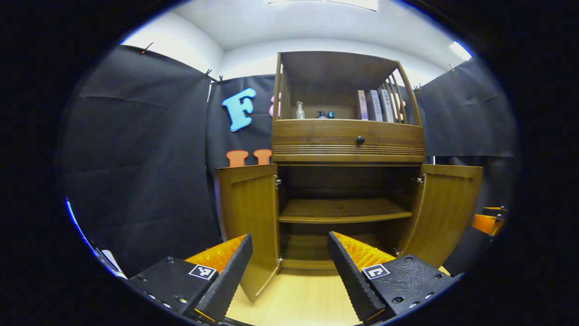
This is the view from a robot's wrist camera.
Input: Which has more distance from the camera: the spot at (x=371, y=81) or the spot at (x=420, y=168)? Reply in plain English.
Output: That's the spot at (x=371, y=81).
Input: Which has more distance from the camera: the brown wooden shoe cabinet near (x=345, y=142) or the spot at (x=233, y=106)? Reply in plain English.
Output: That's the spot at (x=233, y=106).
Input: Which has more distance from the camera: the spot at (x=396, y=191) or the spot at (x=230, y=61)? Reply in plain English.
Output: That's the spot at (x=230, y=61).
